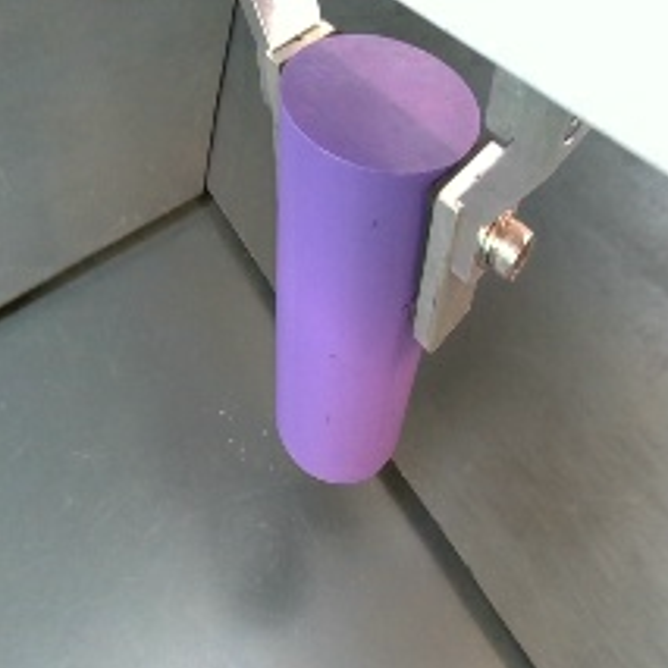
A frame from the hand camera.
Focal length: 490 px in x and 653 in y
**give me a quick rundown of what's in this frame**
A purple cylinder is held upright between two metal gripper fingers, one of which has a bolt on its side. Behind and below it are plain grey panels with dark seams between them. A pale, flat surface cuts across the top right corner.

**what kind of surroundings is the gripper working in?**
Plain, smooth grey panels that meet at dark seams.

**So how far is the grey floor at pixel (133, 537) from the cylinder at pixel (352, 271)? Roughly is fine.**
About 0.16 m

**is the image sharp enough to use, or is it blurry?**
It's a bit soft and low-res, but the main shapes are clear.

